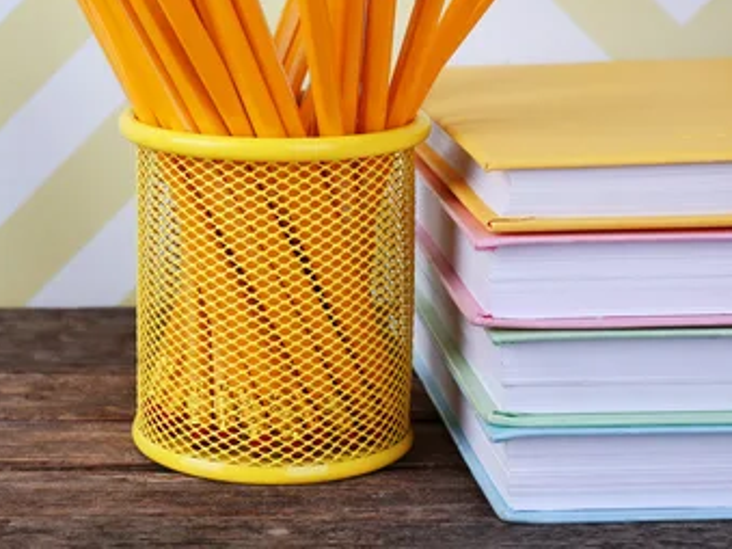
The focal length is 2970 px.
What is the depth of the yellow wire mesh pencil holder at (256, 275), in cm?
85.4
